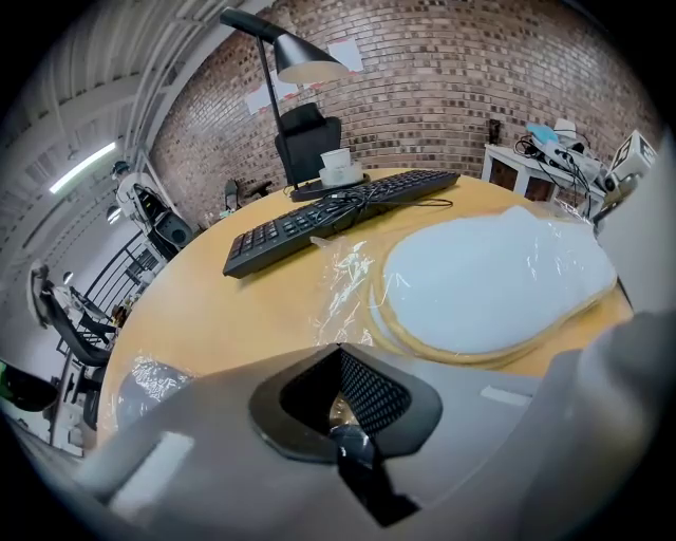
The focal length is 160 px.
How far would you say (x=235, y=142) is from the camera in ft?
4.60

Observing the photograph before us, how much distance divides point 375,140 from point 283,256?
1429 mm

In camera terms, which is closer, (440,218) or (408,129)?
(440,218)

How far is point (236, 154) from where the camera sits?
1526 millimetres

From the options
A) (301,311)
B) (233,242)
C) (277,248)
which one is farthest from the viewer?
(233,242)

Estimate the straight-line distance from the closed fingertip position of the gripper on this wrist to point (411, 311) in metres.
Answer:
0.05

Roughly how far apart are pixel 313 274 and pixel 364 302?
7.3cm

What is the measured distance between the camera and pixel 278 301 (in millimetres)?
162

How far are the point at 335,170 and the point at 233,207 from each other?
2.26 meters

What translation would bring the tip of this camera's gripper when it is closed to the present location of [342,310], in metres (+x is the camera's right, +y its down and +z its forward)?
(-0.004, -0.018, 0.025)

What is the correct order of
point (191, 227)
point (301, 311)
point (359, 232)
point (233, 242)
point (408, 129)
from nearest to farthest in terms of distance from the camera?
point (301, 311) < point (359, 232) < point (233, 242) < point (408, 129) < point (191, 227)

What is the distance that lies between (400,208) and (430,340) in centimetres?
21.8

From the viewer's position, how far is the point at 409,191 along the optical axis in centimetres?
23.3

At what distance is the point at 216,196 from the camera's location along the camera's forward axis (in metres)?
2.16

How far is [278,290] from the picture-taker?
0.572 ft

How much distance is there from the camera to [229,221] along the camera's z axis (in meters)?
0.45

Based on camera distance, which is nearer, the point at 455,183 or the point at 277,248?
the point at 277,248

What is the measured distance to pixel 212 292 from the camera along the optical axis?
20.3cm

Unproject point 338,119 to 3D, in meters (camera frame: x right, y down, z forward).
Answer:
(0.006, -0.983, 0.827)

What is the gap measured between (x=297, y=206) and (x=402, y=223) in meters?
0.25

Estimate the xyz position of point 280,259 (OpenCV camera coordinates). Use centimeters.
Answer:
(-8.0, -1.3, 21.6)

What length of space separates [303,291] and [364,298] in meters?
0.07

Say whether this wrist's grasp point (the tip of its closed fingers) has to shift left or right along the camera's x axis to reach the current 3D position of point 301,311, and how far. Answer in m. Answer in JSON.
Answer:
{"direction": "left", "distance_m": 0.042}

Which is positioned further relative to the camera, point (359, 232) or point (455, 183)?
point (455, 183)

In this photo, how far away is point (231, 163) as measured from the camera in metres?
1.63

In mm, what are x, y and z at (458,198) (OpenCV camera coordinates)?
(225, -131, 241)

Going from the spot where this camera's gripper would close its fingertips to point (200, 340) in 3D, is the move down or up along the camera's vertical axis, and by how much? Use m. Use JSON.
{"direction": "down", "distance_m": 0.031}
